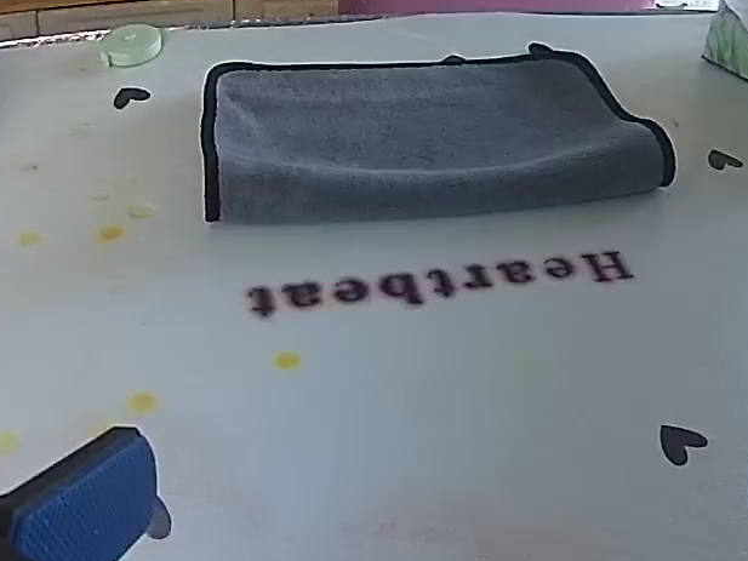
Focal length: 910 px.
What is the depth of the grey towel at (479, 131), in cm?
58.5
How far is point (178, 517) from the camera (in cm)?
35.9
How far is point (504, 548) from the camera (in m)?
0.36
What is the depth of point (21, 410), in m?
0.39
